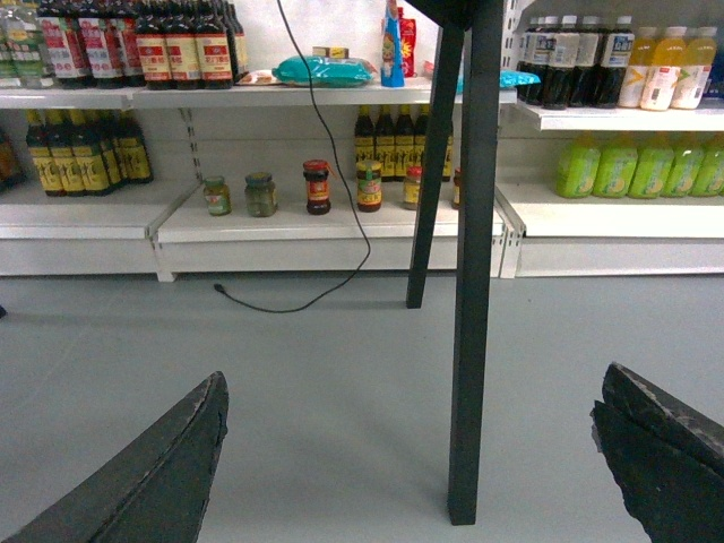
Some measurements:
Query: What's the depth to the black table leg @ 472,260?
A. 16 cm B. 104 cm C. 56 cm D. 30 cm
Result: C
Query: What's the depth to the spot at 582,109?
A. 241 cm B. 26 cm C. 115 cm D. 55 cm
Result: C
Query: What's the depth to the spot at 489,257?
A. 97 cm B. 168 cm C. 57 cm
Result: C
Query: What's the depth to the spot at 57,36?
A. 106 cm B. 170 cm C. 67 cm D. 271 cm
Result: A
Query: What's the depth to the spot at 484,494?
A. 47 cm B. 70 cm
Result: B
